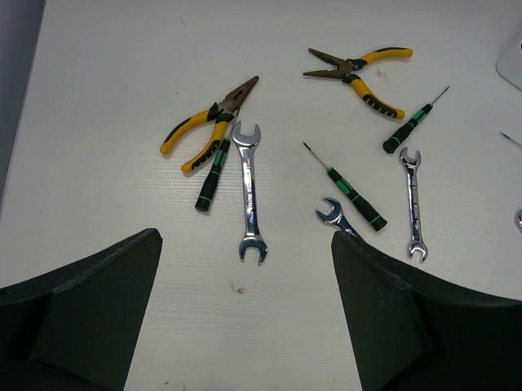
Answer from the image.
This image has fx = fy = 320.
**Question:** To stack the yellow pliers at pixel (222, 112) on top of the screwdriver at pixel (369, 212), which way across the picture must the yellow pliers at pixel (222, 112) be moved, right or left?
**Answer:** right

**Question:** Suppose the picture is drawn on a screen starting at its top row. Which shows up first, the screwdriver at pixel (369, 212) or the yellow pliers at pixel (222, 112)?
**Answer:** the yellow pliers

**Question:** After rotating the image 180 degrees, does the screwdriver at pixel (369, 212) appear to the left of the yellow pliers at pixel (222, 112)?
**Answer:** yes

